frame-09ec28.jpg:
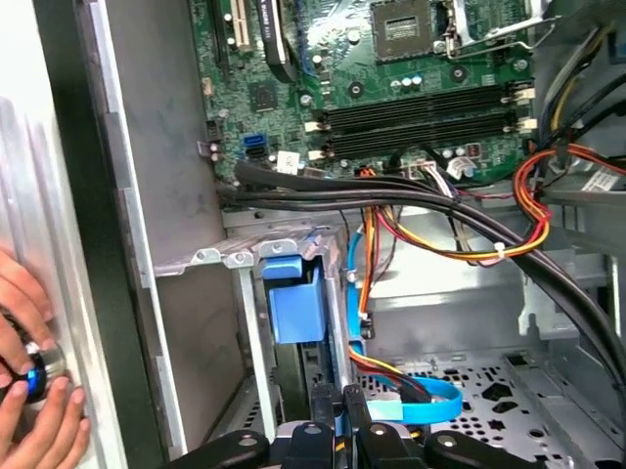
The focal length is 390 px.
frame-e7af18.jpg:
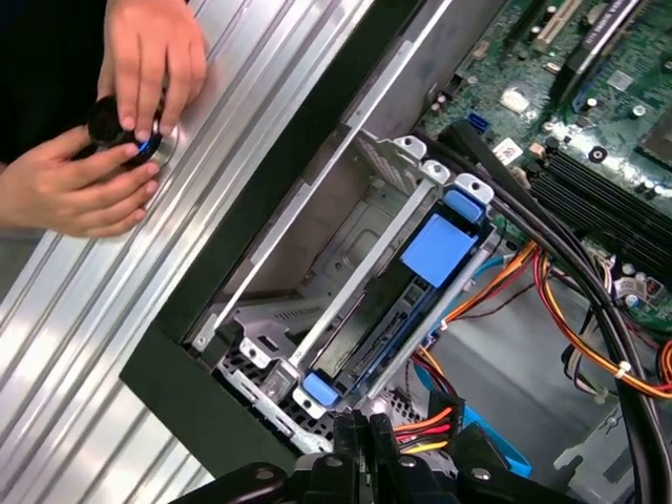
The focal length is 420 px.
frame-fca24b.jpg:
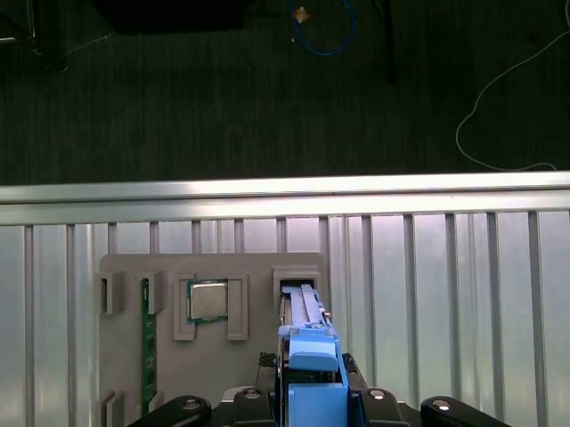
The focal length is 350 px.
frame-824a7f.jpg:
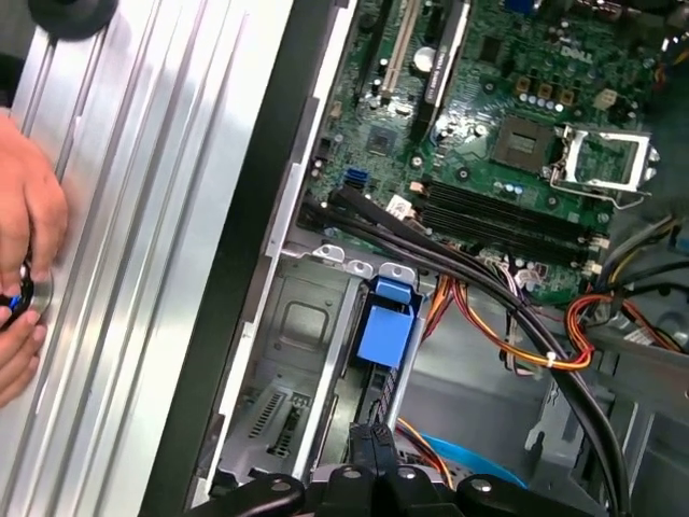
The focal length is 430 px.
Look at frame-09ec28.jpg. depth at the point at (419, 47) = 280 millimeters
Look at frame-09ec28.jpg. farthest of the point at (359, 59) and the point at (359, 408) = The point at (359, 59)
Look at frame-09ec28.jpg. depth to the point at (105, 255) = 164 millimeters
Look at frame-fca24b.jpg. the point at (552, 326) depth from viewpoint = 326 millimeters
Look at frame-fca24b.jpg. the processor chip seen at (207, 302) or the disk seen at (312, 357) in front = The disk
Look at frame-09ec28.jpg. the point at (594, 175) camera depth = 243 millimeters
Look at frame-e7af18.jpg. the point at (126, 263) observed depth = 414 millimeters
